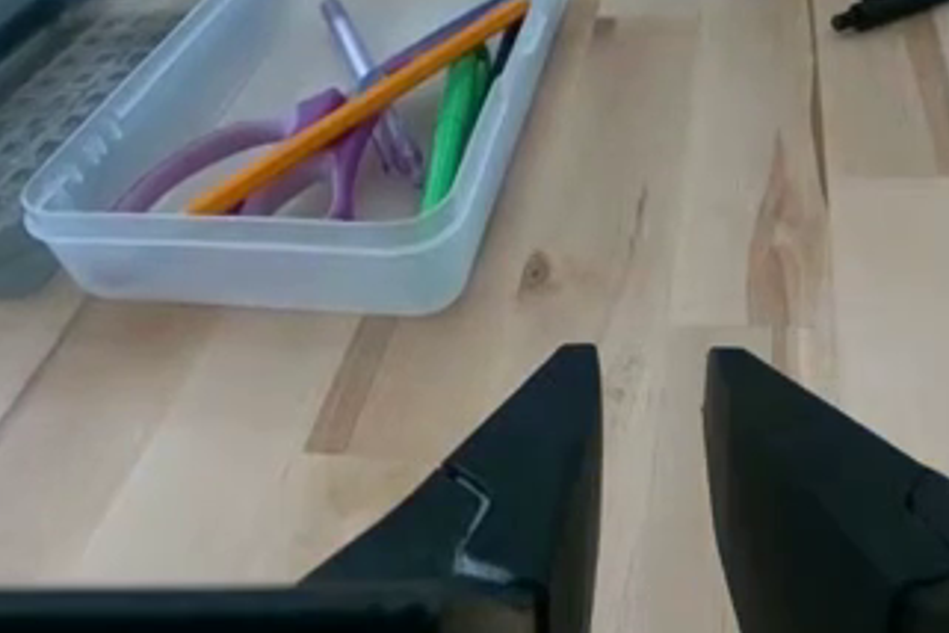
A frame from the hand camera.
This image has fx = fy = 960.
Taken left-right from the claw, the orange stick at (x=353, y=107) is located 80 mm left.
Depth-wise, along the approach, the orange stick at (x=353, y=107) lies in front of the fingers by 210 mm.
